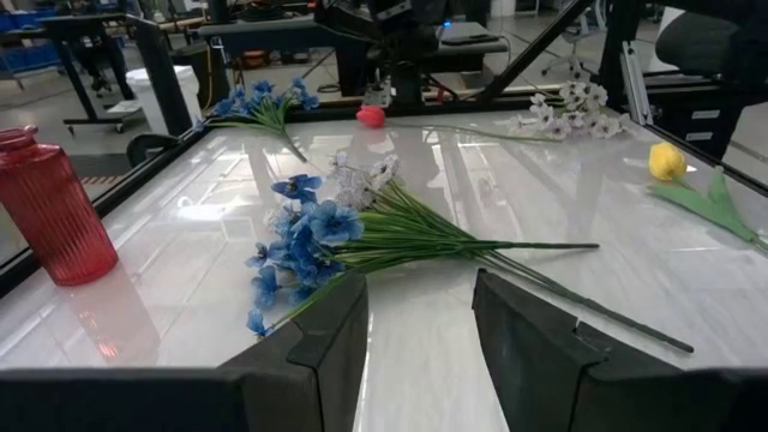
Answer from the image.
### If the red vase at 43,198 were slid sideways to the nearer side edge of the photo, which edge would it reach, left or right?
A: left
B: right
A: left

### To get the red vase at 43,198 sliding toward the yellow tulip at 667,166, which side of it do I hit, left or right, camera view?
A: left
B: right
A: left

